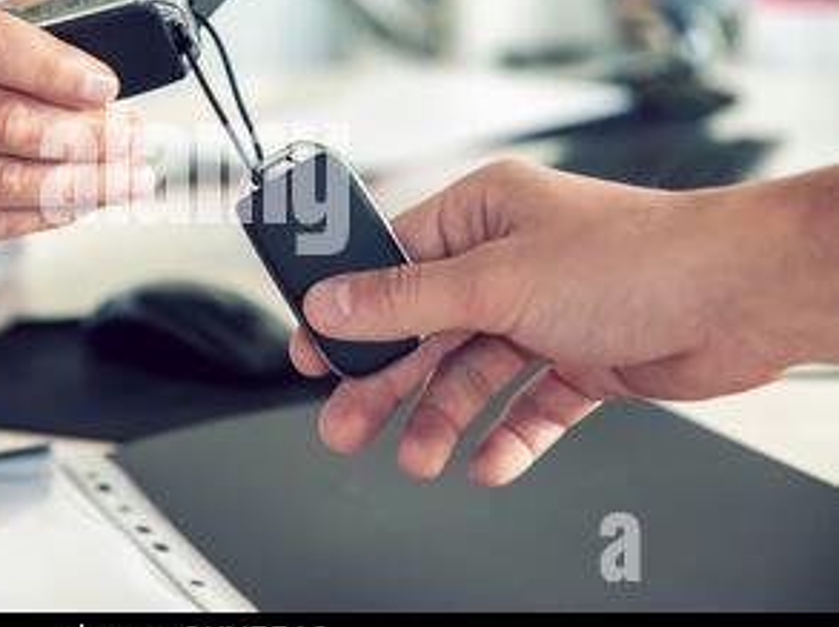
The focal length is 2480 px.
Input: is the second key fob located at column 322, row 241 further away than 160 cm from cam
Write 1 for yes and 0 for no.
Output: 0
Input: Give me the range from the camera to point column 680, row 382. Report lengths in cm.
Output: 84.8
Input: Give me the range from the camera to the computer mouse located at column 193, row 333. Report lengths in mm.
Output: 1045
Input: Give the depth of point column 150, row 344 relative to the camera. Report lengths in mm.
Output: 1057
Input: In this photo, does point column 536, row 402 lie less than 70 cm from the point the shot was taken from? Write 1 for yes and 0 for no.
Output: 0
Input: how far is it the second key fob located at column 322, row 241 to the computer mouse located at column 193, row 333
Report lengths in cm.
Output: 22.7
